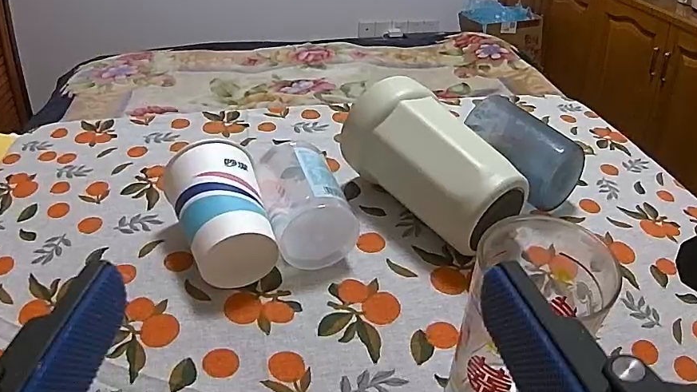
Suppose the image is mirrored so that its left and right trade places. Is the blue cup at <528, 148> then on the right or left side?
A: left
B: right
A
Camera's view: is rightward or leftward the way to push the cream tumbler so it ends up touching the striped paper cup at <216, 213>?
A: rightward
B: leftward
B
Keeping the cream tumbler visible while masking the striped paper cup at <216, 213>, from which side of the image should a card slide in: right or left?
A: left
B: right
A
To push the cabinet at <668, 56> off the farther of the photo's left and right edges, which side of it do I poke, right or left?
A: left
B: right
B
